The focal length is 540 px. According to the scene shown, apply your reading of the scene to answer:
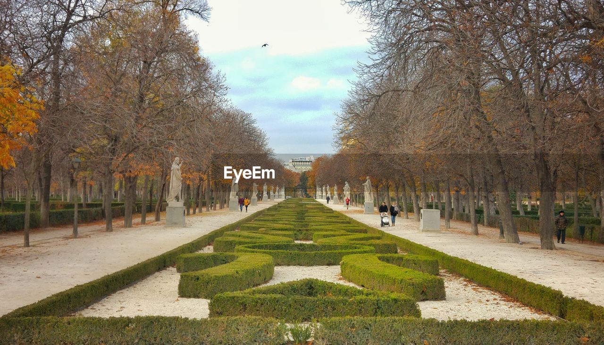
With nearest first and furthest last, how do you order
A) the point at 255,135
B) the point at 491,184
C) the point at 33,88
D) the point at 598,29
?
the point at 598,29 < the point at 33,88 < the point at 491,184 < the point at 255,135

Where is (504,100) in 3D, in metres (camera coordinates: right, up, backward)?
(6.33, 2.25, -16.94)

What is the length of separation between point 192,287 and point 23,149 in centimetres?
2373

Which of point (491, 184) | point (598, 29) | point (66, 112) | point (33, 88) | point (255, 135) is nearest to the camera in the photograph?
point (598, 29)

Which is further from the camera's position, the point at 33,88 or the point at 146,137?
the point at 146,137

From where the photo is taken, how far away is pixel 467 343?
21.1ft

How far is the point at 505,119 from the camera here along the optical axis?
1745 centimetres

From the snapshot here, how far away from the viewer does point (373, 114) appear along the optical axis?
61.0ft

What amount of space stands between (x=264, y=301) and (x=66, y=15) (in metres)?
15.8

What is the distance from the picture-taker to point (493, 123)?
1778 centimetres

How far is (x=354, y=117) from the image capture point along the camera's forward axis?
77.8 ft

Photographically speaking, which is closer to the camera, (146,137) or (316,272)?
(316,272)

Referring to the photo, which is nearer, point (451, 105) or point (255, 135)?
point (451, 105)

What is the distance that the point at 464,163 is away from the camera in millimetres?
25266

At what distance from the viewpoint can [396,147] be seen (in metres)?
27.8

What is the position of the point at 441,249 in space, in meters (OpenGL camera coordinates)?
(4.66, -2.58, -18.12)

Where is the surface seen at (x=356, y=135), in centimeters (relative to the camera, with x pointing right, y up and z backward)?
(332, 228, -3300)

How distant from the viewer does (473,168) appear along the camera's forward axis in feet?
89.7

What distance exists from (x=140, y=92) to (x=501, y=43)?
15214 millimetres

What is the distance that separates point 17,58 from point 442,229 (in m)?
22.5

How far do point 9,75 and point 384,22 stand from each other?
10.3 meters

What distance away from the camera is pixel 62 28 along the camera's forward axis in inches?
727

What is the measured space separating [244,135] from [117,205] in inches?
500
